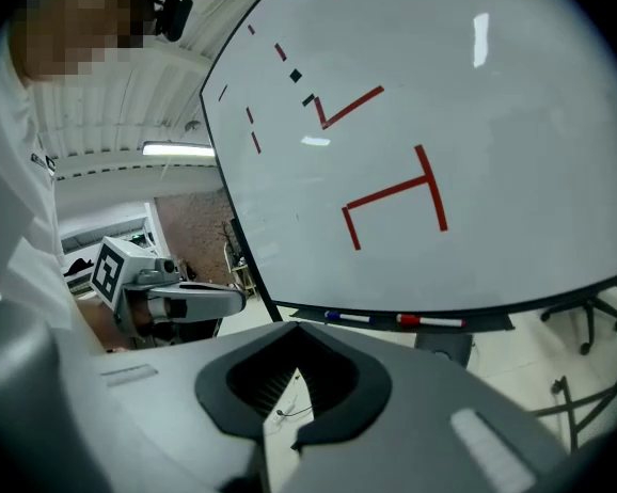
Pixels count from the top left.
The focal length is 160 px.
What's the depth to the surface at (269, 164)?
[A] 340mm [B] 735mm
Answer:
A
Say the depth of the surface at (399, 133).
[A] 624mm [B] 1162mm [C] 180mm [D] 335mm
Answer:
C
Can you tell how far the surface at (189, 164) is from the camera?
[A] 2496mm [B] 11282mm [C] 6824mm [D] 4127mm
Answer:
A
distance camera the surface at (411, 129)
[A] 168mm [B] 350mm [C] 243mm
Answer:
A
How far away does the surface at (296, 183) sit from the point where this was shot?
[A] 149mm [B] 70mm [C] 315mm
Answer:
C
Given the surface at (316, 129) and the surface at (388, 113), return the one closer to the camera.
[A] the surface at (316, 129) [B] the surface at (388, 113)
Answer:
B
